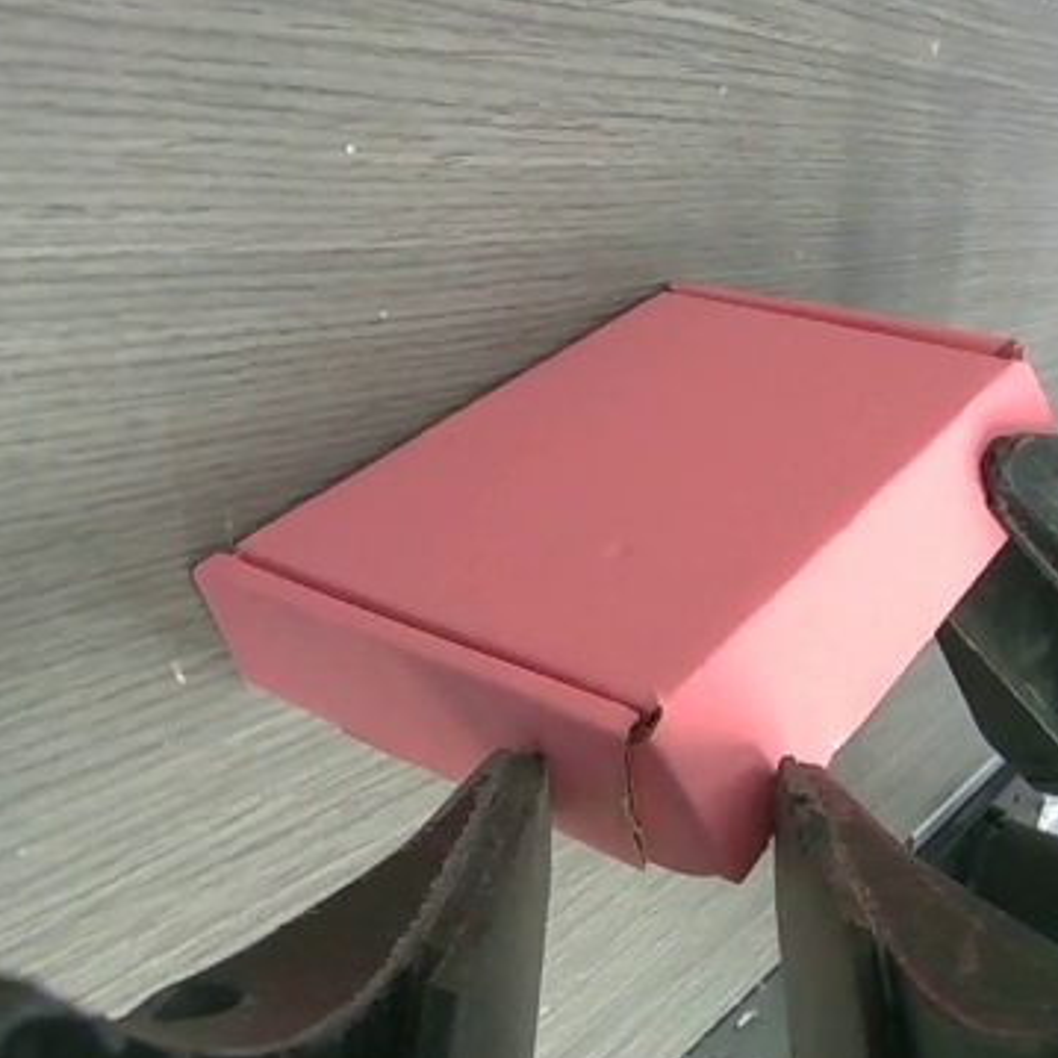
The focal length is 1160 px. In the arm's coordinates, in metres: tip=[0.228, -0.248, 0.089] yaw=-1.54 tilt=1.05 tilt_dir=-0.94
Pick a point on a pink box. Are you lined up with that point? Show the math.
Pink box: at (658, 570)
Going straight down, the gripper lands at: (657, 775)
Offset right in the picture: about 0.016 m
Offset up in the picture: about 0.022 m
Picture right, in the arm's axes = (cos(yaw), sin(yaw)) = (cos(-1.54), sin(-1.54)) = (0.031, -1.000)
Picture up, in the arm's axes = (-sin(yaw), cos(yaw)) = (1.000, 0.031)
Move = offset right * picture right + offset up * picture up = 0.016 * (0.031, -1.000) + 0.022 * (1.000, 0.031) = (0.022, -0.015) m
New position = tip + move = (0.228, -0.248) + (0.022, -0.015) = (0.250, -0.263) m
Distance to move = sqrt(0.022^2 + (-0.015)^2) = 0.027 m
Lined up (within 0.02 m)? 0.027 >= 0.02, so no
